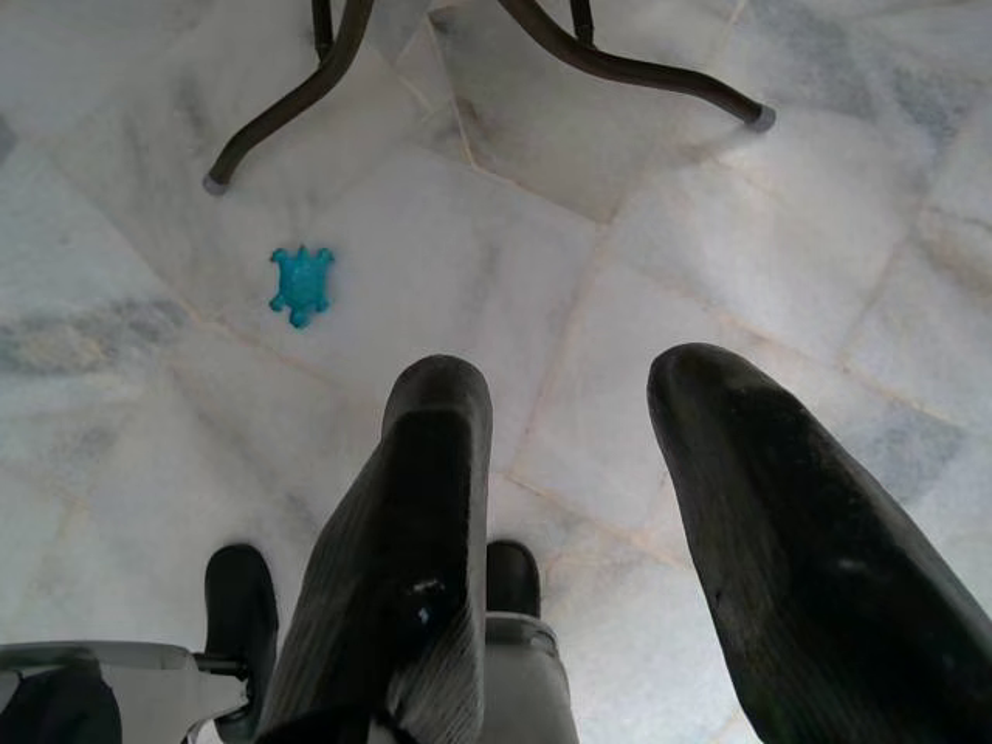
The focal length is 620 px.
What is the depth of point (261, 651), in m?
0.598
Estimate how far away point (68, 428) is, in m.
0.673
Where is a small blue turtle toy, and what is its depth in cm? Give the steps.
Location: (299, 282)
Edge pixels: (299, 327), (302, 247)
Apparent size = √((302 − 299)² + (327 − 247)²) = 80 px
True size ≈ 8.7 cm
Distance from the camera = focal length × true size / apparent size = 620 × 8.7 / 80 = 67.4 cm
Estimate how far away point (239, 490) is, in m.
0.647
